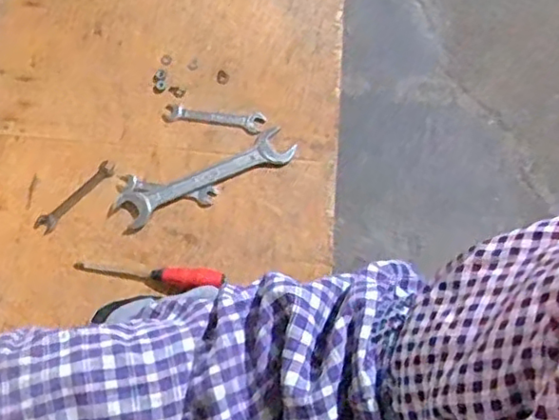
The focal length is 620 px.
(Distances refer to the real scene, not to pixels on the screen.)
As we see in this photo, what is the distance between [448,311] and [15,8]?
957 mm

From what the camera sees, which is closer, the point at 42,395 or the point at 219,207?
the point at 42,395

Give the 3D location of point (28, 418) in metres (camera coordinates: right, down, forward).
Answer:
(-0.133, 0.110, 0.324)

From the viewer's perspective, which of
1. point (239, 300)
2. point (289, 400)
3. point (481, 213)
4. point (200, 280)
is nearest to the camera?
point (289, 400)

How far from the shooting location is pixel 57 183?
3.034 ft

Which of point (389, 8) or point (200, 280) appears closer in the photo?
point (200, 280)

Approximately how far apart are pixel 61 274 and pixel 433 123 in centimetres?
62.9

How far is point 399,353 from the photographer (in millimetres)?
302

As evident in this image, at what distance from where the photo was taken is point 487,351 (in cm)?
25.2

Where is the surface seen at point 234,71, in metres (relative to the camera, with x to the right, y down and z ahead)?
(-0.073, -0.222, 0.986)

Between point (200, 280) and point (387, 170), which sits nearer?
point (200, 280)

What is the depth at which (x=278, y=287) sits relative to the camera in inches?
13.76

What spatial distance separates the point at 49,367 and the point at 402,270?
213mm

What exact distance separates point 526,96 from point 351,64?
308mm

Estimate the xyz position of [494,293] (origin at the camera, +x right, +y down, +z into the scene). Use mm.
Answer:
(94, 37, 276)

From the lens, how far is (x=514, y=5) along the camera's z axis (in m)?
1.097

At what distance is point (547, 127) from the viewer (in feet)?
3.379

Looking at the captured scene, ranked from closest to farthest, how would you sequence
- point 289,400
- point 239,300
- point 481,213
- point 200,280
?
point 289,400 → point 239,300 → point 200,280 → point 481,213

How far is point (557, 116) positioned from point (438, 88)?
0.672 feet

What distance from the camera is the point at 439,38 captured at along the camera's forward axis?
1.085 meters

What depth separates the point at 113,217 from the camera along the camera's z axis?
0.915m

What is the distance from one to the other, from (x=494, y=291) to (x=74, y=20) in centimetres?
91.3

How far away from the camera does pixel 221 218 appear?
92.6 cm
